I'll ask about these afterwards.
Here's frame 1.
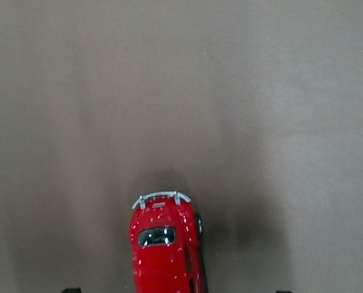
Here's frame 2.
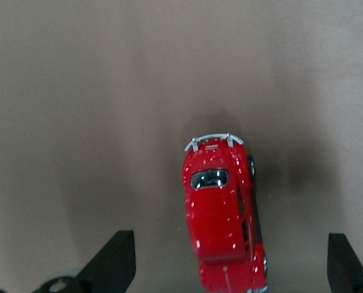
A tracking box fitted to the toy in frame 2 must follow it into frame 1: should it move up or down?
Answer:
Down
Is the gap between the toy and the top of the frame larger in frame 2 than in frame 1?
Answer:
No
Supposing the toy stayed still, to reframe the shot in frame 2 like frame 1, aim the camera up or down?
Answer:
Up
